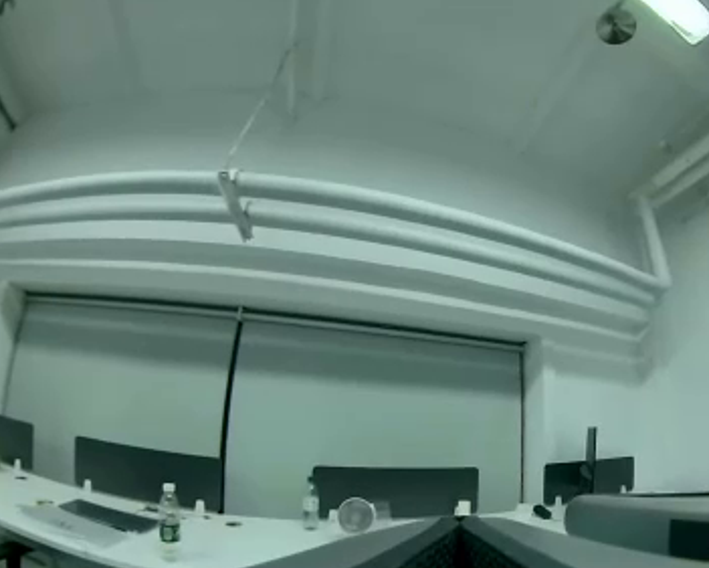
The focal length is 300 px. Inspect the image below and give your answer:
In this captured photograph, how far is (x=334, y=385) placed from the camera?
1.65 meters

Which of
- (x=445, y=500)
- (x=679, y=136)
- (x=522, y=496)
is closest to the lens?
(x=445, y=500)

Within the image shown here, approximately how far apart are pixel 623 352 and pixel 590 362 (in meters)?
0.38

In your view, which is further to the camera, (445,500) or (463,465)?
(463,465)

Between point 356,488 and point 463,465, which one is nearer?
point 356,488

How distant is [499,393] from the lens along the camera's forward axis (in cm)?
164.1

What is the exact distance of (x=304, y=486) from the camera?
1401 millimetres

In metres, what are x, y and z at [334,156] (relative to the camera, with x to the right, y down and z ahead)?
(-0.144, -0.782, 1.959)

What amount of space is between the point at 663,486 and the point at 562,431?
38.89 inches

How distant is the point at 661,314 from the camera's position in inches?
60.50

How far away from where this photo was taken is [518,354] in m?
1.76

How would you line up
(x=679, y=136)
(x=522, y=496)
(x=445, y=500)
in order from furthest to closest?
1. (x=679, y=136)
2. (x=522, y=496)
3. (x=445, y=500)

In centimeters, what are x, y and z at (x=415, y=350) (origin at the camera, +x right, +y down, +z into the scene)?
(34.8, 38.7, 175.2)

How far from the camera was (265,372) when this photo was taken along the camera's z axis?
5.486 ft

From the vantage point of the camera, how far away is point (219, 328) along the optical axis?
70.07 inches

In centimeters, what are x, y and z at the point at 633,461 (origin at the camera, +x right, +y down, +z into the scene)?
(173.2, 106.4, 116.0)

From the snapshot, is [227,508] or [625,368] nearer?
[227,508]

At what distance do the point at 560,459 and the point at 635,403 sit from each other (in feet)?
2.81

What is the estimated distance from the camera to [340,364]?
170.3cm

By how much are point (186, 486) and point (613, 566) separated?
158.6 centimetres

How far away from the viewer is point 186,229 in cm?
168.4

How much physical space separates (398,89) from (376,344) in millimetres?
1723

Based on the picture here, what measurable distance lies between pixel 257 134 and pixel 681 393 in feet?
10.84
